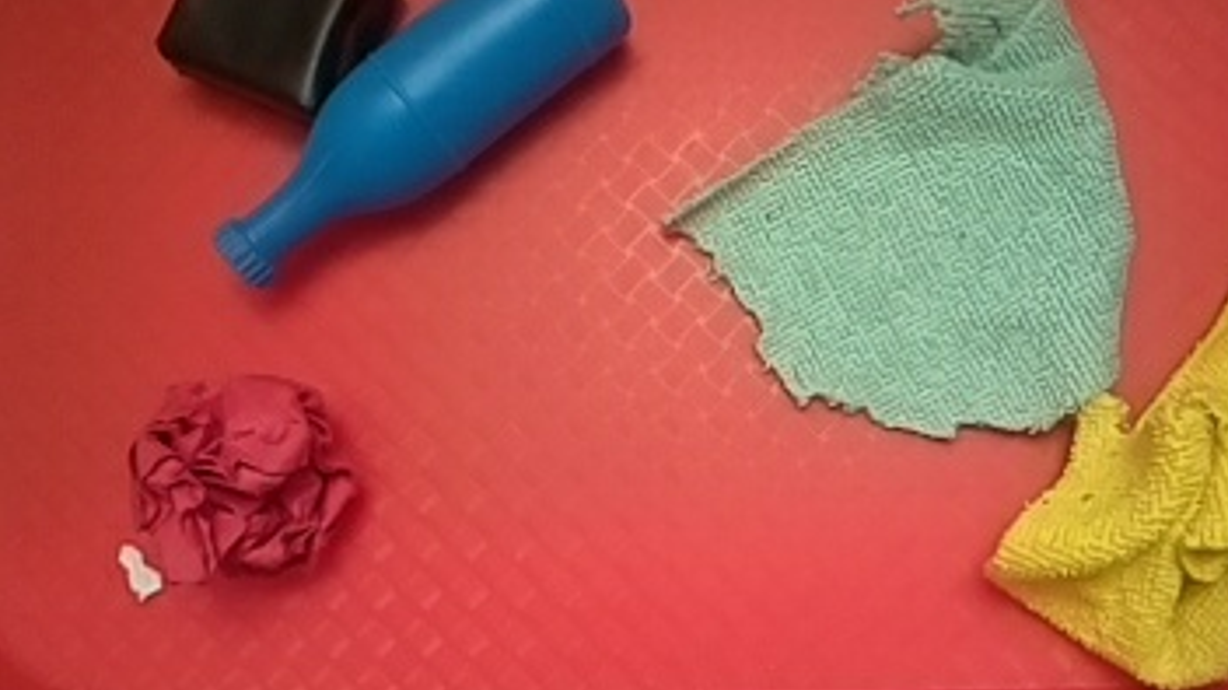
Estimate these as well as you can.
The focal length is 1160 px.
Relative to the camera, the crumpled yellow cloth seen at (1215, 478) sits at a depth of 0.244 m.
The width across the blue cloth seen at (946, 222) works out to 0.101 m.
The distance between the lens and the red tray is 0.276 m.
